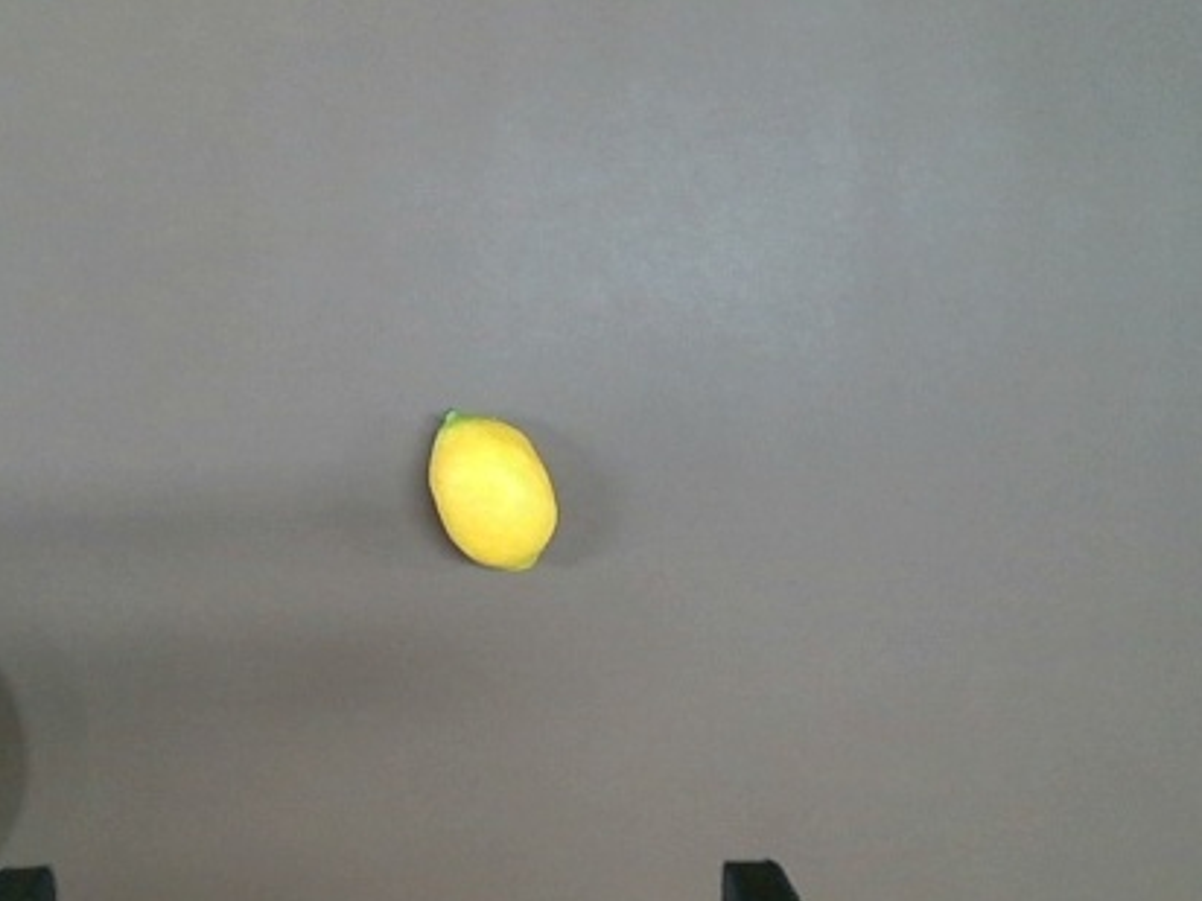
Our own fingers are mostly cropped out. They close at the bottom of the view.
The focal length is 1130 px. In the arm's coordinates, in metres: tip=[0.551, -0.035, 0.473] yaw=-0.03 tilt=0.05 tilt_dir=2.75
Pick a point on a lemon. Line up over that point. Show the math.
Lemon: at (497, 505)
Going straight down, the gripper lands at: (480, 505)
Offset right in the image ≈ 0.008 m
Offset up in the image ≈ 0.000 m
Image right, in the arm's axes = (cos(yaw), sin(yaw)) = (cos(-0.03), sin(-0.03)) = (1.000, -0.030)
Image up, in the arm's axes = (-sin(yaw), cos(yaw)) = (0.030, 1.000)
Move = offset right · image right + offset up · image up = 0.008 · (1.000, -0.030) + 0.000 · (0.030, 1.000) = (0.008, 0.000) m
Goal = tip + move = (0.551, -0.035) + (0.008, 0.000) = (0.559, -0.035) m
Distance to move = √(0.008² + 0.000²) = 0.008 m
Lined up already (within 0.02 m)? 0.008 < 0.02, so yes
